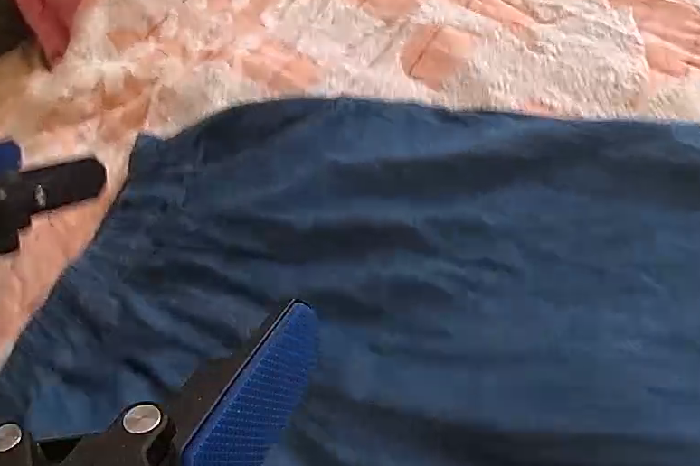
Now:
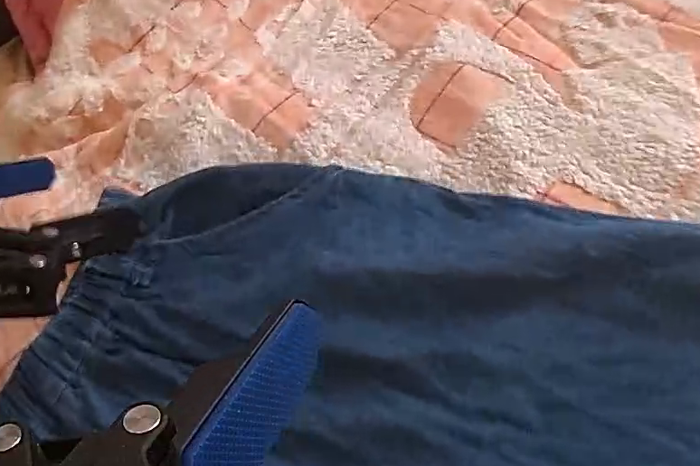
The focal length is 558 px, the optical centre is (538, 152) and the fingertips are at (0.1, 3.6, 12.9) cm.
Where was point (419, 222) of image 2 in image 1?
[418, 130]
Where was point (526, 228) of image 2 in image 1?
[508, 127]
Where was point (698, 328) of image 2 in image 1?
[656, 192]
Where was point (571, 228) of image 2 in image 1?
[543, 126]
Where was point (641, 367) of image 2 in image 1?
[612, 223]
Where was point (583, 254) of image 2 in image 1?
[554, 140]
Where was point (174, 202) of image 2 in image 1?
[203, 135]
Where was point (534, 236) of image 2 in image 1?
[514, 132]
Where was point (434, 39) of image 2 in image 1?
[416, 9]
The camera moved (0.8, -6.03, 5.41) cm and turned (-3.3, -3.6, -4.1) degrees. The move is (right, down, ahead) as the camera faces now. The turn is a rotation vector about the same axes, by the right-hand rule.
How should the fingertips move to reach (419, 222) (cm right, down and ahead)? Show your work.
Same point in image 1: (418, 130)
Lens distortion: small
With the camera's turn undone = (418, 130) rotated by (3.3, 3.6, 4.1) degrees = (457, 91)
Shift in y = 91 - 222 = -131 px
Pixels from centre = 91 - 152 = -61 px
Depth = (focal length · move down - pixels from centre · move ahead) / shift = (558 · (-6.03) - (-61) · 5.41) / (-131) = (-3364.74 - (-330.01)) / (-131) = -3034.73 / (-131) = 23.2 cm
Right of the camera ≈ -5.1 cm
Down from the camera ≈ 3.0 cm
From the fingertips = (right, down, depth) - fingertips = (-5.1, 3.0, 23.2) - (0.1, 3.6, 12.9) = (-5.2, -0.6, 10.3) cm
Between the fingers? no
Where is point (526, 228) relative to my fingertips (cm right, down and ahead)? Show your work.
Same point in image 1: (508, 127)
Lens distortion: small
With the camera's turn undone = (508, 127) rotated by (3.3, 3.6, 4.1) degrees = (546, 94)
Shift in y = 94 - 228 = -134 px
Pixels from centre = 94 - 152 = -58 px
Depth = (focal length · move down - pixels from centre · move ahead) / shift = (558 · (-6.03) - (-58) · 5.41) / (-134) = (-3364.74 - (-313.78)) / (-134) = -3050.96 / (-134) = 22.8 cm
Right of the camera = (x - centre x) · depth / focal length = (526 - 538) · 22.8 / 558 = -0.5 cm
Down from the camera = (y - centre y) · depth / focal length = (228 - 152) · 22.8 / 558 = 3.1 cm
From the fingertips = (right, down, depth) - fingertips = (-0.5, 3.1, 22.8) - (0.1, 3.6, 12.9) = (-0.6, -0.5, 9.9) cm
Between the fingers? no
